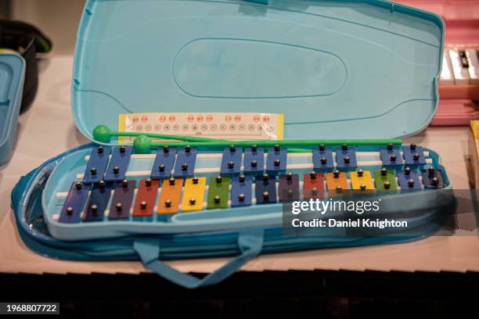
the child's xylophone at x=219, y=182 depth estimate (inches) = 40.9
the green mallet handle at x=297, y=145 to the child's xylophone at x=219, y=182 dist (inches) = 4.5
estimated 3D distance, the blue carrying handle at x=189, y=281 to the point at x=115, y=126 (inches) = 10.3
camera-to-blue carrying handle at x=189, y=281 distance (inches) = 37.8
